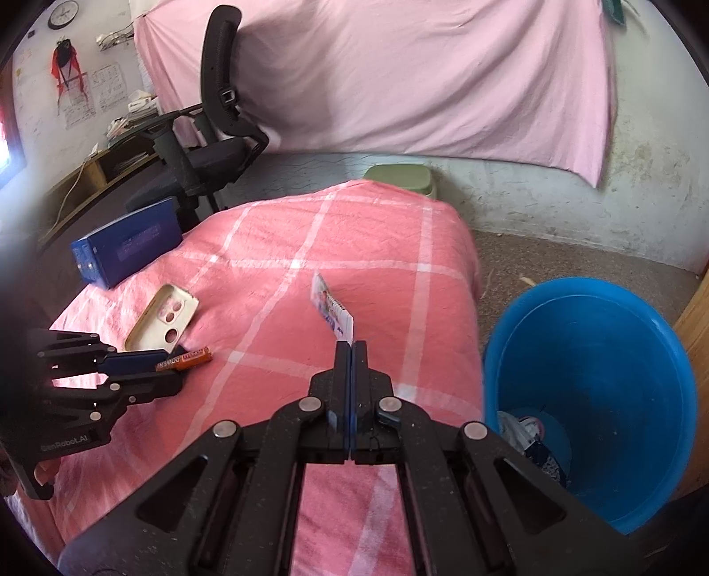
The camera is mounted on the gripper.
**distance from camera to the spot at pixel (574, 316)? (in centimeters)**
About 22.7 centimeters

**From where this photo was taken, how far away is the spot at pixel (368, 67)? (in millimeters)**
About 698 millimeters

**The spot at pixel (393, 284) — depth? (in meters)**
About 0.186 meters

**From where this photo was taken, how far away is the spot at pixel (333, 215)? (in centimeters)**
About 26.7 centimeters

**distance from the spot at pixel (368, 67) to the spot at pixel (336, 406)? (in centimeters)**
About 97.8 centimeters

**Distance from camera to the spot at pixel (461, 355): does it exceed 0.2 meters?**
No

